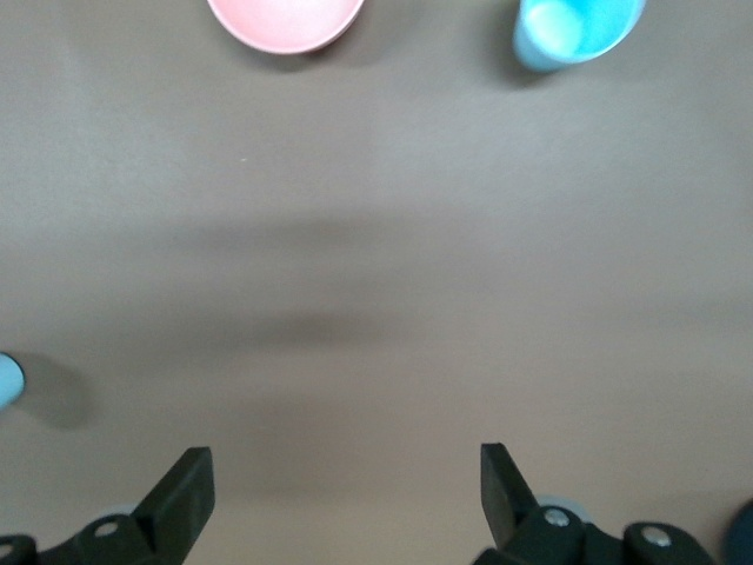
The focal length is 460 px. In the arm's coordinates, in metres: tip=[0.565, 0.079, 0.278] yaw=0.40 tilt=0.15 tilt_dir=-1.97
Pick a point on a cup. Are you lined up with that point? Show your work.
Cup: at (560, 34)
Spot straight below the gripper: (397, 282)
Offset right in the picture ≈ 0.135 m
Offset up in the picture ≈ 0.211 m
Picture right, in the arm's axes = (cos(yaw), sin(yaw)) = (cos(0.40), sin(0.40)) = (0.921, 0.389)
Picture up, in the arm's axes = (-sin(yaw), cos(yaw)) = (-0.389, 0.921)
Move = offset right × picture right + offset up × picture up = 0.135 × (0.921, 0.389) + 0.211 × (-0.389, 0.921) = (0.042, 0.247) m
Target = tip + move = (0.565, 0.079) + (0.042, 0.247) = (0.607, 0.326) m
Distance to move = √(0.042² + 0.247²) = 0.251 m
Lined up (within 0.02 m)? 0.251 ≥ 0.02, so no
